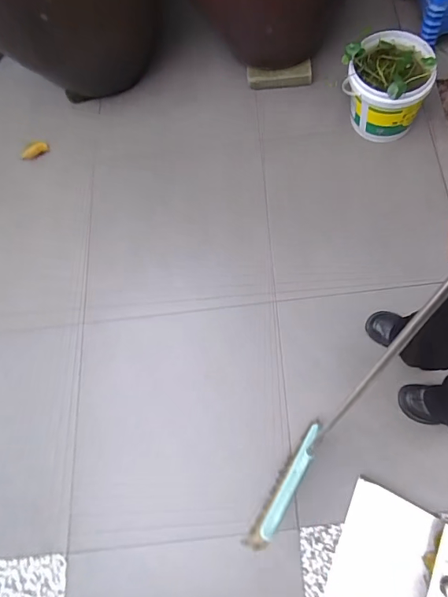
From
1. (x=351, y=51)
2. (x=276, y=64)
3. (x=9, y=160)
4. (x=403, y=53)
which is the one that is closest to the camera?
(x=351, y=51)

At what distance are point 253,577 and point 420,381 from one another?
648 millimetres

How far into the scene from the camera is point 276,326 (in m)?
1.31

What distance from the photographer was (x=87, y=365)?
4.614 feet

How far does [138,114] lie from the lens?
157.1 centimetres

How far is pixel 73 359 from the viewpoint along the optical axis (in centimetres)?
141.3

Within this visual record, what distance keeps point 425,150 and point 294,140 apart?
0.45 metres

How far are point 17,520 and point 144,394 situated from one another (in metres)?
0.43

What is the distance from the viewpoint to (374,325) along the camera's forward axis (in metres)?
1.22

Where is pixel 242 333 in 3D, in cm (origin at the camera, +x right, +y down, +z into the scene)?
(6.5, 9.2, 133.1)

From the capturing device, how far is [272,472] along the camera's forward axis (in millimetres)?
1237

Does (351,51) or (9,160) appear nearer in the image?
(351,51)

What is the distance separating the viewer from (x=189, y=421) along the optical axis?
1.31m

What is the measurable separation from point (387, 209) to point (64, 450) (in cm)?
119.3

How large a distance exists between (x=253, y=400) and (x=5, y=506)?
0.70m

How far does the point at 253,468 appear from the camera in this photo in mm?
1252

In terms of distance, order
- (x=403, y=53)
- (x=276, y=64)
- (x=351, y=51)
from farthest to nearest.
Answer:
1. (x=276, y=64)
2. (x=403, y=53)
3. (x=351, y=51)

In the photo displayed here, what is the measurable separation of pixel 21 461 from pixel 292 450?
747 millimetres

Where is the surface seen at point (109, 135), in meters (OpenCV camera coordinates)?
(-0.394, -0.589, 1.567)

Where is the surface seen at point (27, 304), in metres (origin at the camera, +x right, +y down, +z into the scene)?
(-0.577, 0.000, 1.442)

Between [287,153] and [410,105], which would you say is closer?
[410,105]

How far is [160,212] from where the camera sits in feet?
4.78

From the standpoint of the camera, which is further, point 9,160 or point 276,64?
point 9,160
